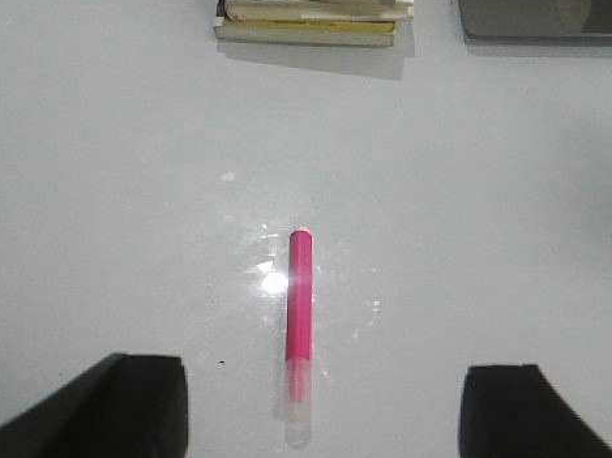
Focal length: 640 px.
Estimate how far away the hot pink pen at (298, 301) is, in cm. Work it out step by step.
Real span ≈ 12.7 cm
Edges: (298, 230), (298, 420)
Apparent span = 420 - 230 = 190 px
Distance = focal length × real span / apparent span = 640 × 12.7 / 190 = 42.8 cm
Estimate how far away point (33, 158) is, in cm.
47.7
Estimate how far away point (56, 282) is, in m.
0.422
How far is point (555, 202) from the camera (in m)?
0.466
